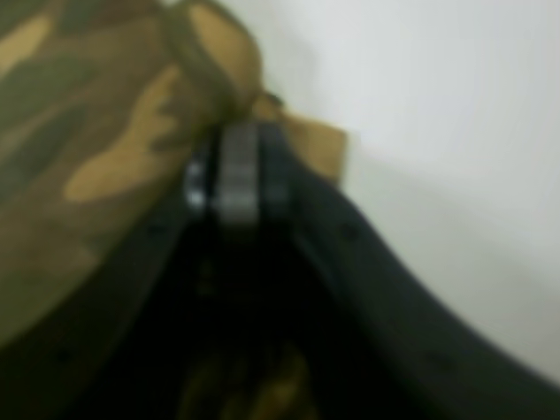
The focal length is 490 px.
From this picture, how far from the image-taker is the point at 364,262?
76 millimetres

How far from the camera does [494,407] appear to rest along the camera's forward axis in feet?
0.175

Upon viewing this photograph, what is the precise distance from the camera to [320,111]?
0.120 metres

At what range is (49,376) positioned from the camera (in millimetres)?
55
